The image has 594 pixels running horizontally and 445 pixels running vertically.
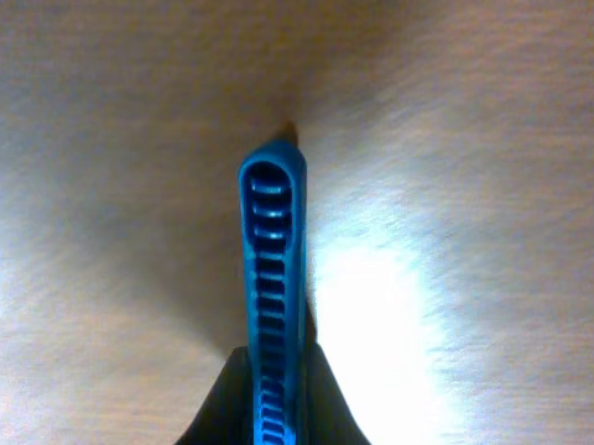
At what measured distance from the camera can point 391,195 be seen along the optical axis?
0.261 feet

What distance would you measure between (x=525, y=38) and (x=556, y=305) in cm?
6.0

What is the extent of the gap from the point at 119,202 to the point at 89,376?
5.3 cm

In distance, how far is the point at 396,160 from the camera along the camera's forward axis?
3.00 inches

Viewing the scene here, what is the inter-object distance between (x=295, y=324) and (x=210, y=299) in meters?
0.020

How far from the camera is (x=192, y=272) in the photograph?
0.282ft

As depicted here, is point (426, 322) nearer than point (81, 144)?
No

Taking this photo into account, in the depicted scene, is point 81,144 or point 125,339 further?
point 125,339

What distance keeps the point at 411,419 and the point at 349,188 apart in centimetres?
7.3

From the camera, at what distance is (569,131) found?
7.6 cm

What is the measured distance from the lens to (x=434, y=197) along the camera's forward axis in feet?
0.264

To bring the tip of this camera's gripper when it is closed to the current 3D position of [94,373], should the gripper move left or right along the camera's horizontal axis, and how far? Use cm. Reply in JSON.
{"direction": "left", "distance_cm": 4.4}

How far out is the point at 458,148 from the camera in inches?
3.00

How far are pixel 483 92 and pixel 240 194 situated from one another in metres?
0.045

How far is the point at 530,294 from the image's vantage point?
94mm

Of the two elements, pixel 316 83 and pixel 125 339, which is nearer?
pixel 316 83

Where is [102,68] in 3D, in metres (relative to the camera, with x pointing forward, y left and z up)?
(0.065, 0.033, 0.026)

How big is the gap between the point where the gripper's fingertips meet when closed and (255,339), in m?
0.015

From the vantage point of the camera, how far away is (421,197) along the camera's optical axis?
0.080m

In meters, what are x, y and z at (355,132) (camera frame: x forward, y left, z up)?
(0.073, -0.010, 0.016)

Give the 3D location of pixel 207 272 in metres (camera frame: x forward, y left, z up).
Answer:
(0.086, 0.020, -0.011)

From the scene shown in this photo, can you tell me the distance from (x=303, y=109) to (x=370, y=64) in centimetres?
1.3

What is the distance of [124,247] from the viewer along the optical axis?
0.082m

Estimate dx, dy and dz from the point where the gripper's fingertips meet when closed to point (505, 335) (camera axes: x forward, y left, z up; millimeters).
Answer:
(5, -58, 8)

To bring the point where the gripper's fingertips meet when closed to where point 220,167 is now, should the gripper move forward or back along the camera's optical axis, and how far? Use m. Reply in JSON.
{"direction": "back", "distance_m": 0.020}
